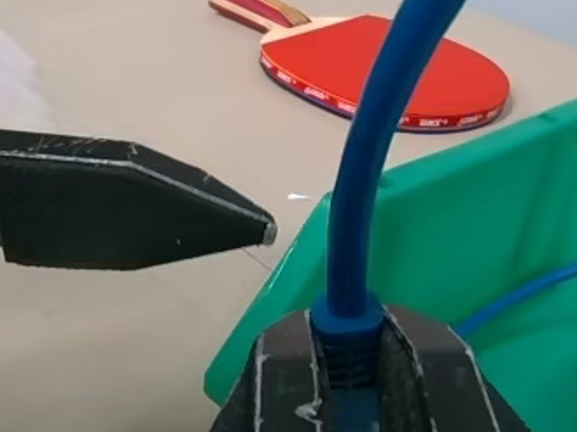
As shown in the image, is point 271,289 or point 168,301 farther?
point 168,301

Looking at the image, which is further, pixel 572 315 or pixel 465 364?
pixel 572 315

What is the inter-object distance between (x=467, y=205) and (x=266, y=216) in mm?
107

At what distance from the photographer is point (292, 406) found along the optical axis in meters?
0.070

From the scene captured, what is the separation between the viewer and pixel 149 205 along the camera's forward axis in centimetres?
12.5

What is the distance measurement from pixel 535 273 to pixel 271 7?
32.6 cm

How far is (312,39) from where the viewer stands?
1.613ft

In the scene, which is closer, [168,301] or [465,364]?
[465,364]

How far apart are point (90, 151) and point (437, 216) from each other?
0.390ft

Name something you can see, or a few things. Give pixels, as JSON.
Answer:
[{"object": "blue cable", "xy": [366, 172]}]

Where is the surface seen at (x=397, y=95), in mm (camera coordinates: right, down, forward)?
(12, -13, 74)

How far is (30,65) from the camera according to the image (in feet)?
1.398

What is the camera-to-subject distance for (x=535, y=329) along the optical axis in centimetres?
25.5

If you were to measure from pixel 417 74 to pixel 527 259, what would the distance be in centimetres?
20.4

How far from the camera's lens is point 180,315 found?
0.809 ft

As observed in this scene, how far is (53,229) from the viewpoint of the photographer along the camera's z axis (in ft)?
0.422

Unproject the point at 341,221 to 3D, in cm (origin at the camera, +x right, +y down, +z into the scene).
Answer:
(0.6, 0.1, 8.5)

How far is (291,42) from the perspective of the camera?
18.95 inches
